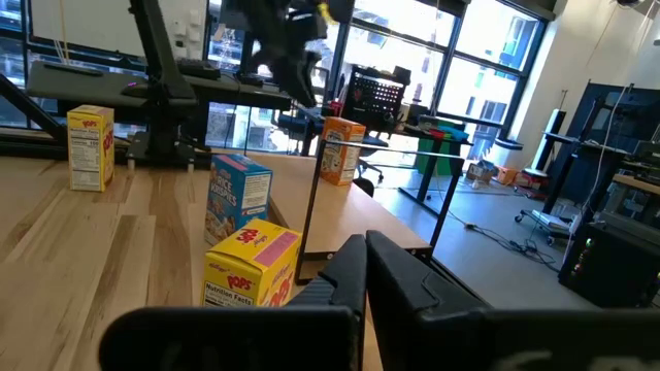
Compute the distance between the fingertips and the blue cereal box seen at x=239, y=186. I need it in inches.
12.3 inches
